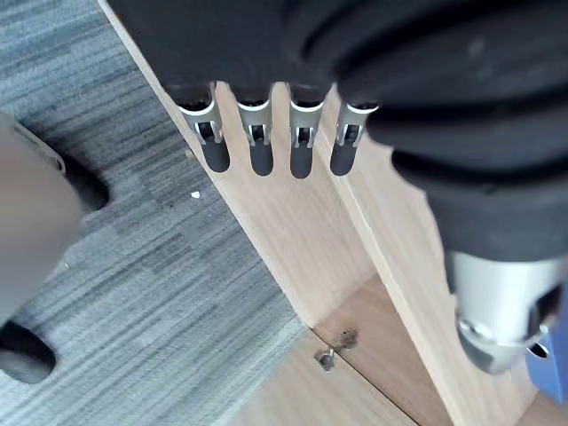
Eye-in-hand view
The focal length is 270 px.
Tell me the distance between the camera and point x=112, y=118. Use mm. Number only. Answer: 508
Tell me the distance between the camera and point x=414, y=403. Use mm. Number only. Answer: 407
Tell me the distance between the camera and point x=53, y=112. Use mm. Number only. Answer: 471
Tell me the distance between the camera and point x=272, y=303. Use mm. Number only. Answer: 678
Tell me the distance between the camera and point x=529, y=406. Use mm. Number only. Answer: 335
